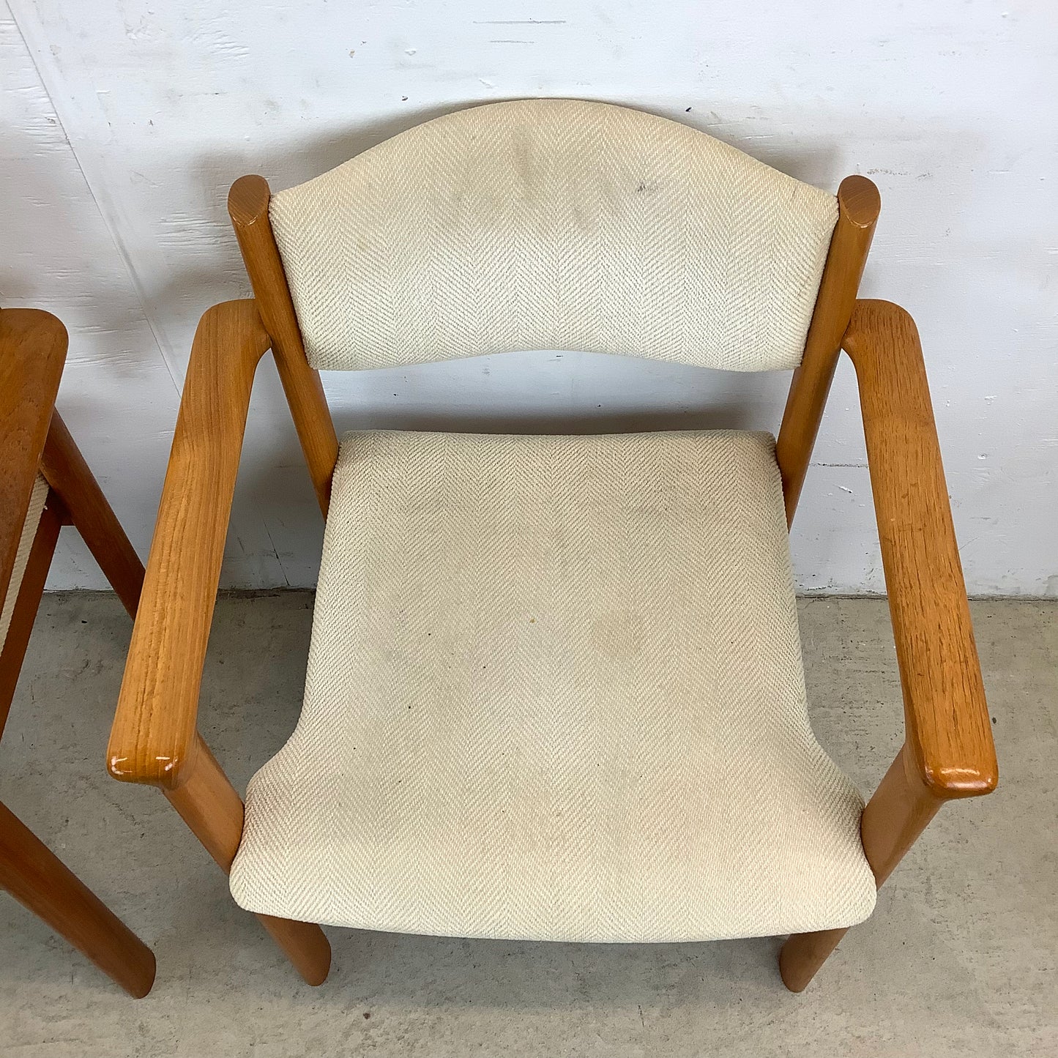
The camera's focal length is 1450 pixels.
- What distance is the chair's right armrest at (x=187, y=553) from the camera at?
- Roughly 106.2 centimeters.
- Measure the straight-line distance from the surface at (x=668, y=406) to the cream seat cushion at (x=553, y=701).
- Roughly 38.3 centimeters.
- How far away from the viewer does the chair's left armrest at (x=918, y=559) sit?
- Roughly 104.9 centimeters.
- Could you check which is nearer to the camera, the wooden chair frame at (x=895, y=487) or the surface at (x=668, y=406)?
- The wooden chair frame at (x=895, y=487).
- How far is the curved upholstered backrest from where the picture was taken?
- Roughly 116.4 centimeters.
